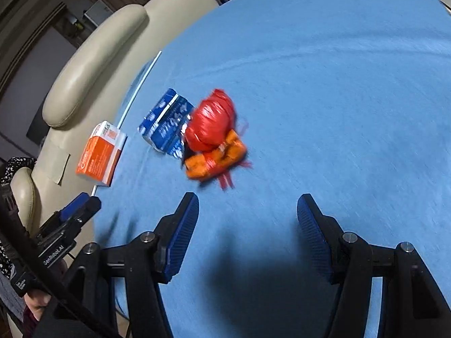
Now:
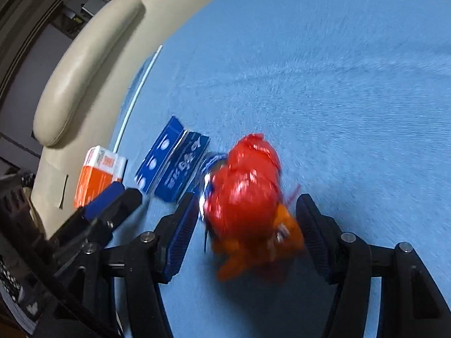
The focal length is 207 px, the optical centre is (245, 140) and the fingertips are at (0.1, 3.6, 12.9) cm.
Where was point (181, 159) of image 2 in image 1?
[172, 116]
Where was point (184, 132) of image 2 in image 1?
[176, 96]
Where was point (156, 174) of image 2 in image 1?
[153, 125]
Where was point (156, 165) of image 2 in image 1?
[154, 118]
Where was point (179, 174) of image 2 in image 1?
[170, 128]
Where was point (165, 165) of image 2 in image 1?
[160, 120]
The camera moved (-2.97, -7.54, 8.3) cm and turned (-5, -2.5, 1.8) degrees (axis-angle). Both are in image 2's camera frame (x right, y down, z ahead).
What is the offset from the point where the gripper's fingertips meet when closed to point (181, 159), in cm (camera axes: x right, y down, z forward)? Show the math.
Same point in image 1: (172, 116)
Lens distortion: small
With the camera's turn undone = (172, 116) rotated by (5, 2.5, -1.8) degrees = (180, 100)
Shift in y = 100 − 159 = -59 px
Pixels from centre = 100 − 140 = -40 px
Depth = (focal length × move down − pixels from centre × move ahead) / shift = (207 × (-7.54) − (-40) × 8.3) / (-59) = (-1560.78 − (-332)) / (-59) = -1228.78 / (-59) = 20.8 cm
Right of the camera ≈ -6.7 cm
Down from the camera ≈ 2.0 cm
From the fingertips = (right, down, depth) − fingertips = (-6.7, 2.0, 20.8) − (0.1, 3.6, 12.9) = (-6.8, -1.6, 7.9) cm
Is that point where the fingertips would close? no
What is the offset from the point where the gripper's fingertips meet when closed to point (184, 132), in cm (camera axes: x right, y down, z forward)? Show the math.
Same point in image 1: (176, 96)
Lens distortion: too large to triangulate
Depth ≈ 19.4 cm
Right of the camera ≈ -5.9 cm
Down from the camera ≈ -0.8 cm
From the fingertips = (right, down, depth) − fingertips = (-5.9, -0.8, 19.4) − (0.1, 3.6, 12.9) = (-6.0, -4.4, 6.5) cm
Is that point where the fingertips would close? no
